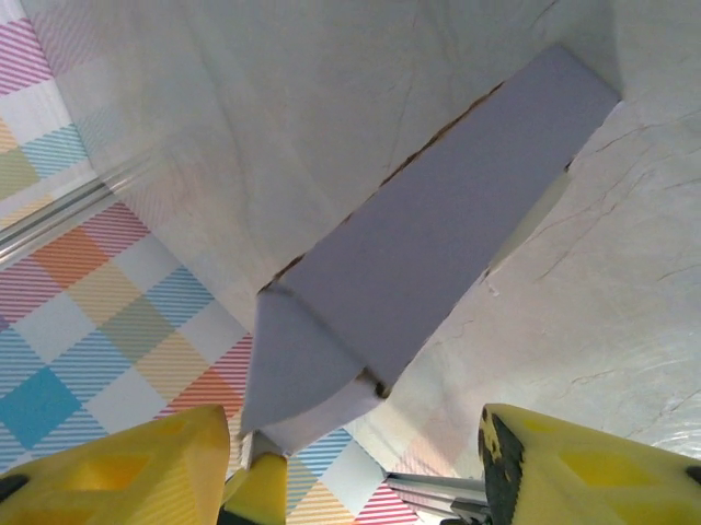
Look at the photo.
In the wrist camera frame, the gripper points at the box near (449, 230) by going up.
Seen from the wrist camera, the box is offset from the fingertips by 2.3 centimeters right.
The range from the camera to the box is 10.3 centimeters.
